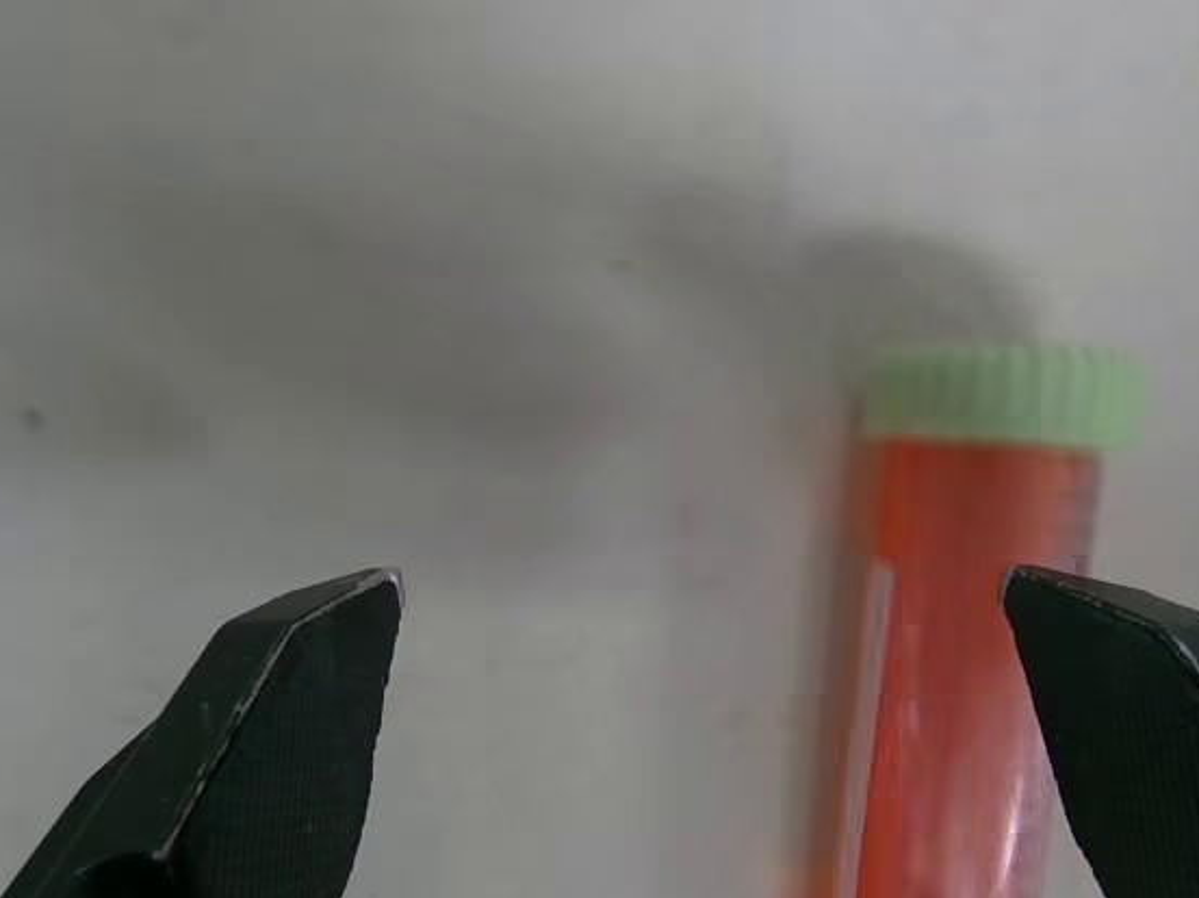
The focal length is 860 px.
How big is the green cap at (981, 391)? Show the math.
Actual size ~ 4.5 cm
Edges: (867, 385), (1144, 400)
Size in the image = sqrt((1144 - 867)**2 + (400 - 385)**2) = 277 px
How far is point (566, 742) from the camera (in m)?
0.137
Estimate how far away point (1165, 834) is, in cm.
7.1
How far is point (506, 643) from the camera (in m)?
0.134
